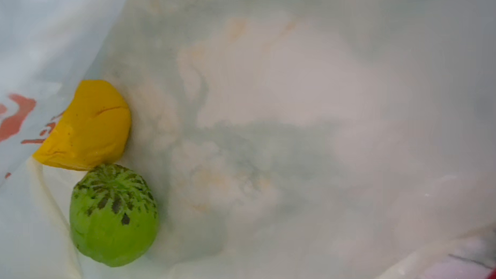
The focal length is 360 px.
(1) Is it false that the green fruit seen at (113, 214) sits left of the photo's centre?
Solution: no
(2) In the picture, is moving to the green fruit seen at (113, 214) from the centre a move towards or away from the left edge?
Solution: towards
(3) To set a cup down as far from the yellow fruit seen at (88, 125) as possible, which side of the image should it go on, left or right?
Solution: right
